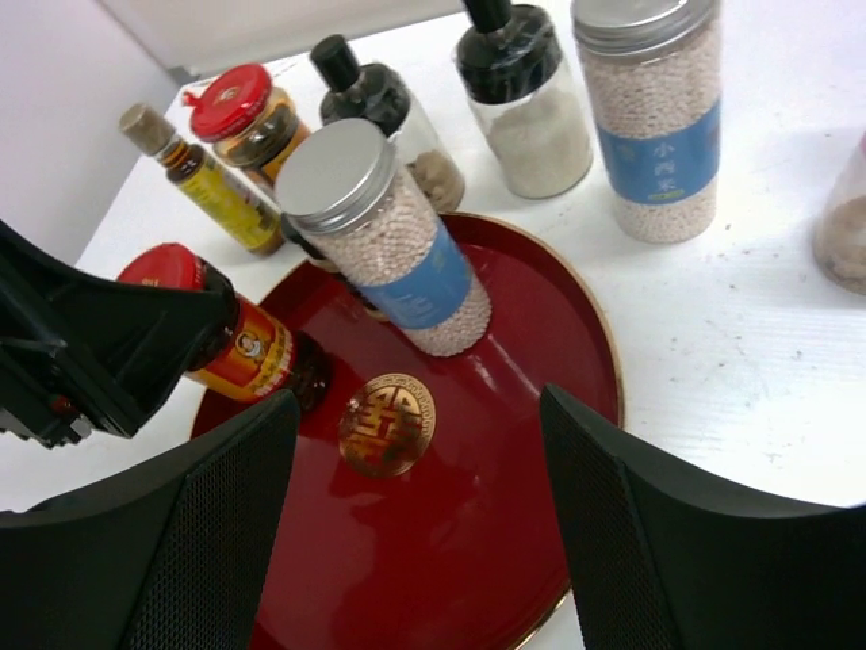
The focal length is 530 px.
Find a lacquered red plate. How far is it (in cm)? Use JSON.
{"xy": [437, 555], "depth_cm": 29.4}
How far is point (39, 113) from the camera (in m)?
0.657
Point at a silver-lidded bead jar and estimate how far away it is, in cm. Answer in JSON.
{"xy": [347, 192], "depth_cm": 22.6}
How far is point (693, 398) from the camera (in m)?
0.275
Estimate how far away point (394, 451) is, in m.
0.334
